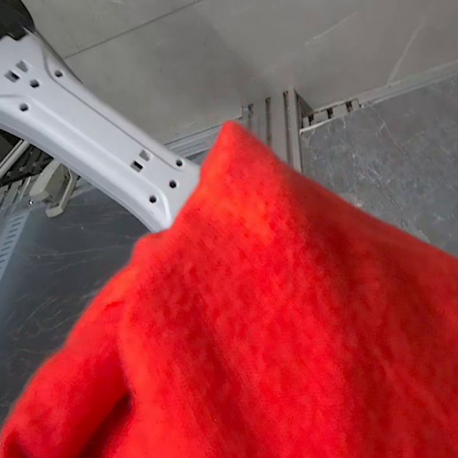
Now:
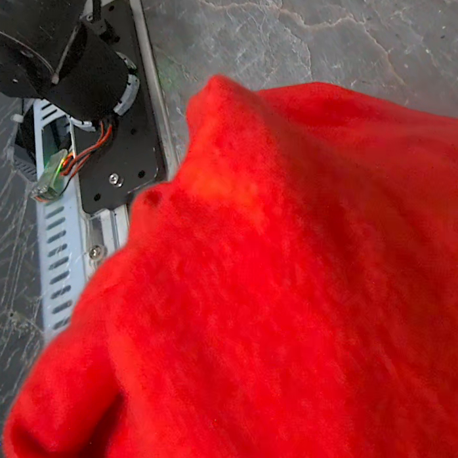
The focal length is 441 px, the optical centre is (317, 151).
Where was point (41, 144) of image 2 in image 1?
hidden
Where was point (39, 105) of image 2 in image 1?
hidden
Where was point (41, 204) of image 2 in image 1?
hidden
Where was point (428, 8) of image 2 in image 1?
out of view
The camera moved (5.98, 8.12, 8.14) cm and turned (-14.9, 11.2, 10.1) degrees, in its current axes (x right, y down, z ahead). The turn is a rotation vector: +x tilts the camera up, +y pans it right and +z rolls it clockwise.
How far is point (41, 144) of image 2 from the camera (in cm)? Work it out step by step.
Match in image 1: hidden, so can't triangulate
Depth by eye ≈ 40.3 cm
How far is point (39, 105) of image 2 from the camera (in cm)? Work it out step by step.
Match in image 1: hidden, so can't triangulate
Depth by eye ≈ 42.2 cm
